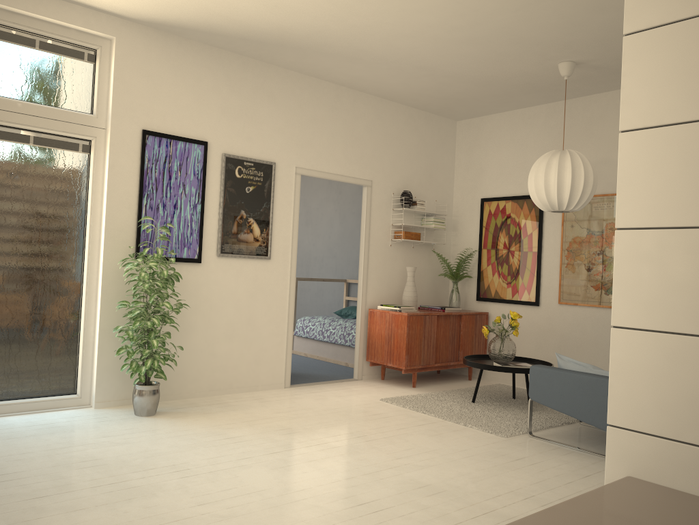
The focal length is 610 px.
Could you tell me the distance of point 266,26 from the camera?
14.9 ft

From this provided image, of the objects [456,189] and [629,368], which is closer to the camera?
[629,368]

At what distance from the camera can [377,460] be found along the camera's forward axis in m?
3.57

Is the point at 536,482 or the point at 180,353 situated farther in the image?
the point at 180,353

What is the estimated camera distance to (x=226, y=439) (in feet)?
12.6

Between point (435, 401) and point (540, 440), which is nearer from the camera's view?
point (540, 440)

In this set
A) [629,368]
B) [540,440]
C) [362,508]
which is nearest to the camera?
[629,368]

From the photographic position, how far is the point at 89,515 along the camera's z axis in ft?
8.58

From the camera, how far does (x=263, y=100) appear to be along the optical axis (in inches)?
210

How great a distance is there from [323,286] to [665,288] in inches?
326

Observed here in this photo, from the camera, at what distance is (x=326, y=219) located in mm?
8835

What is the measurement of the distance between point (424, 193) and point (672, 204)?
6.21 metres

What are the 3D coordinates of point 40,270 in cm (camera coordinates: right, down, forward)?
(-220, 9, 430)

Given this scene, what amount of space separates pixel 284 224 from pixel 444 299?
7.72 feet

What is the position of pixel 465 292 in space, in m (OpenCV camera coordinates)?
(1.31, 0.39, 6.84)

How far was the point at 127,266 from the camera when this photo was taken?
4195 mm

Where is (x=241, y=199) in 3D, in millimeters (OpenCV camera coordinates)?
(-928, -504, 5195)

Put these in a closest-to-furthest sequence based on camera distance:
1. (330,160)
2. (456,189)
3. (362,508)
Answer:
(362,508)
(330,160)
(456,189)

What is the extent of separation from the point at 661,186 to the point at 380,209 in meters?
5.73

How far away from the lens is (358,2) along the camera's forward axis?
405 cm

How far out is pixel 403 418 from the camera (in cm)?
464

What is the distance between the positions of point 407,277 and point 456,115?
6.30 feet

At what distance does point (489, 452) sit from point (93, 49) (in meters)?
4.00
